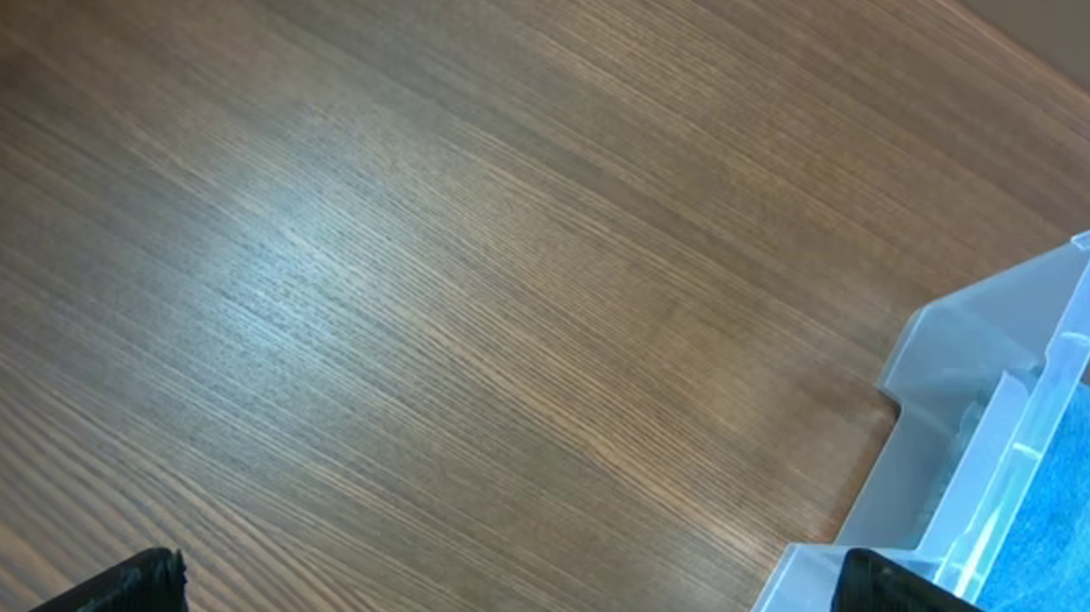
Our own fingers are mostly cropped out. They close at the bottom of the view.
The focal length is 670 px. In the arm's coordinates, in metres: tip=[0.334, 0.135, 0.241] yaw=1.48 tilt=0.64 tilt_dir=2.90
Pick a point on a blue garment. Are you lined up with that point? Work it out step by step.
Blue garment: at (1080, 582)
Spot straight below the gripper: (454, 494)
Error right in the picture ≈ 0.289 m
Error up in the picture ≈ -0.035 m
Picture right, in the arm's axes = (cos(yaw), sin(yaw)) = (cos(1.48), sin(1.48)) = (0.091, 0.996)
Picture up, in the arm's axes = (-sin(yaw), cos(yaw)) = (-0.996, 0.091)
Move = error right * picture right + error up * picture up = 0.289 * (0.091, 0.996) + (-0.035) * (-0.996, 0.091) = (0.061, 0.285) m
Target = tip + move = (0.334, 0.135) + (0.061, 0.285) = (0.395, 0.420) m
Length of the move = sqrt(0.061^2 + 0.285^2) = 0.291 m
Lined up (within 0.02 m)? 0.291 >= 0.02, so no
